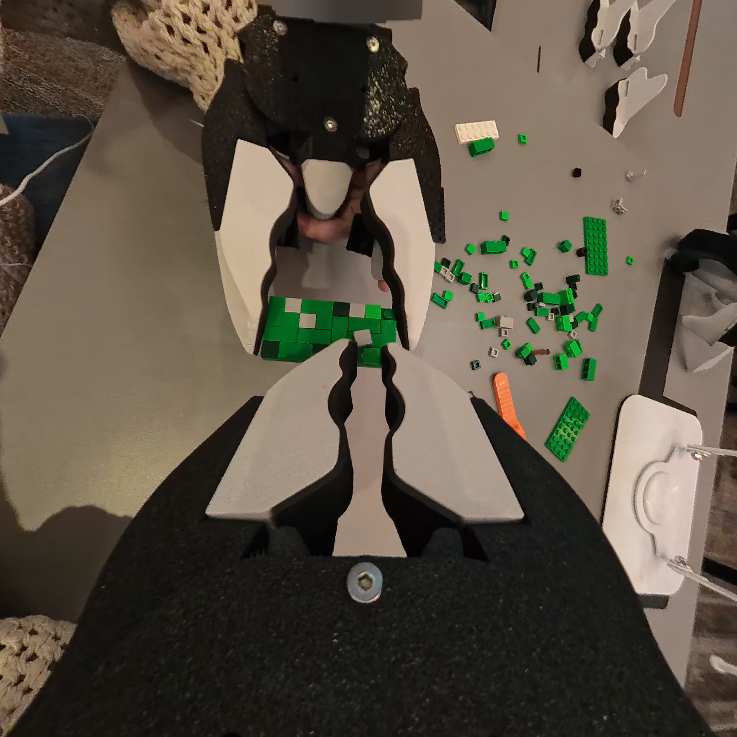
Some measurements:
- In terms of depth, which comes first from the camera: the panel near 319,331 or the spot at 709,309?
- The panel near 319,331.
- Estimate the distance between the camera and the spot at 43,178.
- Around 0.246 m.
- Which is at a greater distance from the camera, the spot at 250,413 or the spot at 550,267?
- The spot at 550,267.
- Where along the depth axis is the spot at 657,113, counting from the camera?
- Around 0.446 m.
- Tell me how far into the scene the spot at 373,327 sits, measured from the camera.
- Around 0.154 m.
